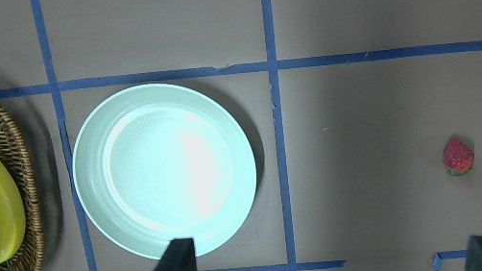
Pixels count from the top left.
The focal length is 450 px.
Straight-line distance, gripper fingertips to the plate located at (x=165, y=165)?
a: 17.1 cm b: 37.1 cm c: 80.7 cm
Answer: b
what is distance of the strawberry to the camera
a: 77.6 cm b: 128.5 cm c: 46.9 cm
Answer: c
Is the gripper currently to the right of the strawberry, so that it must move left?
a: Yes b: No
Answer: b
